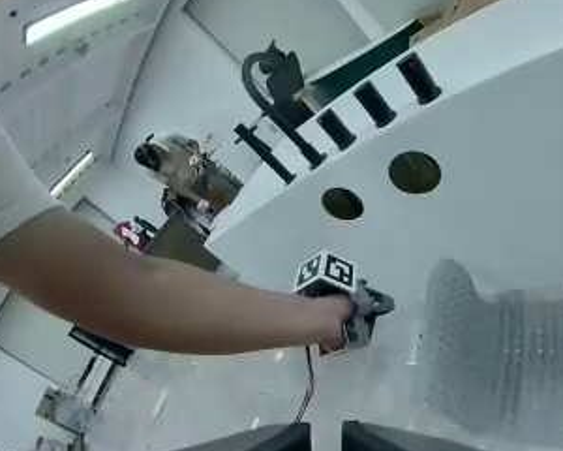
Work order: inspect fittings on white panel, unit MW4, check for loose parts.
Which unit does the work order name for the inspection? Unit MW4
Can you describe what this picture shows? In a tilted view of a bright room, a person's arm reaches out holding a device with a patterned cube near a large white surface with round holes and black fittings, while another person is in the background.
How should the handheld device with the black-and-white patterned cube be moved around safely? Hold it firmly by its grip and keep its trailing cable from snagging.
Based on this photo, what's the distance between the surface at (340, 412) and the spot @ (526, 91)? ~95.2 centimeters
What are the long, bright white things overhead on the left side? Ceiling lights
